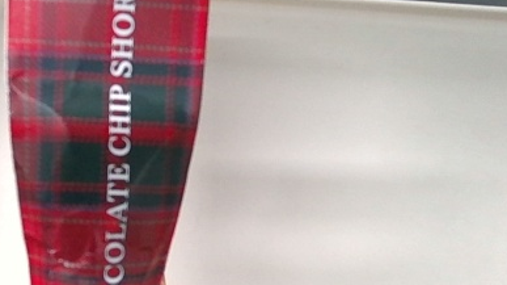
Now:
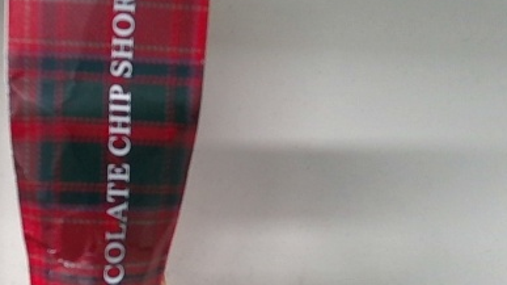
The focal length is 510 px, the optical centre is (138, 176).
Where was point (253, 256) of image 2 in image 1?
hidden
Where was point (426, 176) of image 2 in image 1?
[277, 147]
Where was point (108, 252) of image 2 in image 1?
moved
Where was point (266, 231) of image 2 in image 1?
hidden
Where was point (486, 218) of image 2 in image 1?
[316, 176]
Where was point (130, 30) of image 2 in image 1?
moved
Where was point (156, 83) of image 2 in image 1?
moved
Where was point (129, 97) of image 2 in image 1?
moved
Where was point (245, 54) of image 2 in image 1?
hidden
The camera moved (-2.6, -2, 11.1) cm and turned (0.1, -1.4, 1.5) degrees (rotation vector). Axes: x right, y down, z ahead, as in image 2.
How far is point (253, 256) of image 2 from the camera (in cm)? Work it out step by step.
Match in image 1: hidden, so can't triangulate
Estimated depth ~ 22.0 cm
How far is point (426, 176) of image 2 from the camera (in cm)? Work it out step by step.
Match in image 1: (277, 147)
Lens distortion: small
Corrected for the turn = (277, 147) rotated by (-0.1, 1.4, -1.5) degrees = (290, 144)
Shift in x = 290 - 426 = -136 px
Pixels from centre = 290 - 138 = 152 px
Depth = (focal length * move right - pixels from centre * move ahead) / shift = (510 * (-2.6) - 152 * 11.1) / (-136) = (-1326 - 1687.2) / (-136) = -3013.2 / (-136) = 22.2 cm
